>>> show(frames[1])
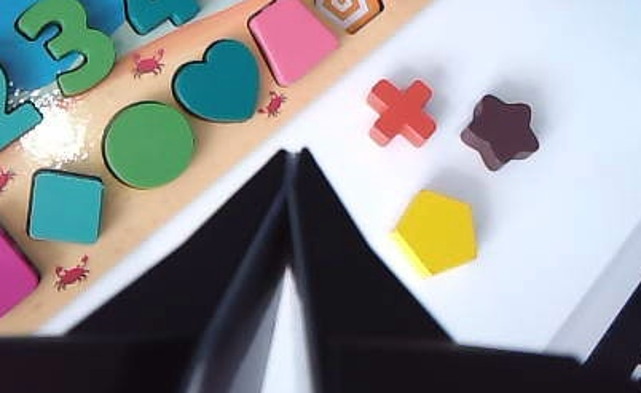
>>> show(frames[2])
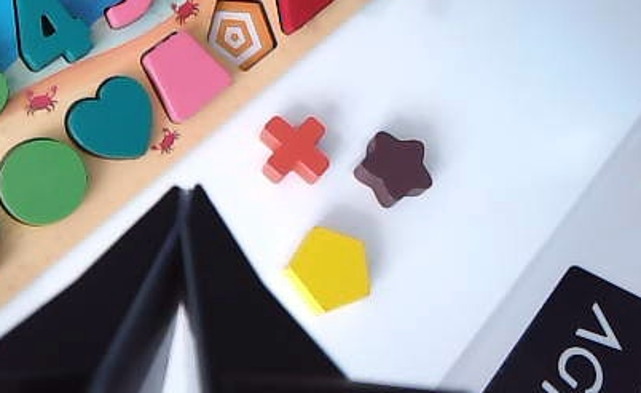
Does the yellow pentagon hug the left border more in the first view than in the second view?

No

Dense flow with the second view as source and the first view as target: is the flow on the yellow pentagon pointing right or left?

Right

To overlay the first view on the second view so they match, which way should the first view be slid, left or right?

Left

